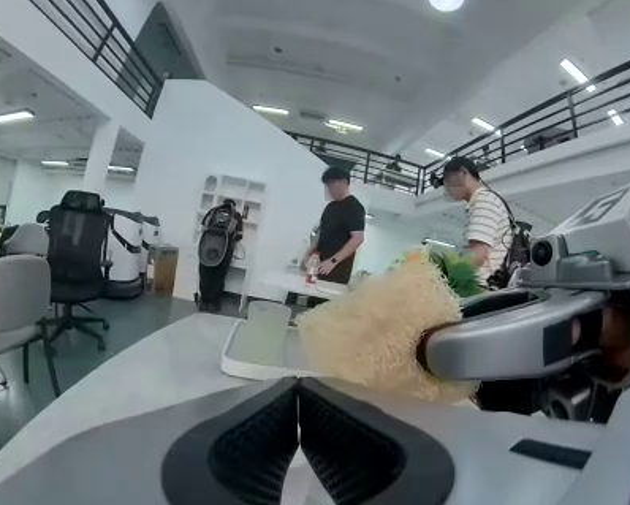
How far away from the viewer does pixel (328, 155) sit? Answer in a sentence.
Its depth is about 502 centimetres.
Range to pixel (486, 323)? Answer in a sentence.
It's roughly 10 centimetres from the lens.
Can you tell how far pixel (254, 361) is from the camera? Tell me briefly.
Roughly 40 centimetres from the viewpoint.
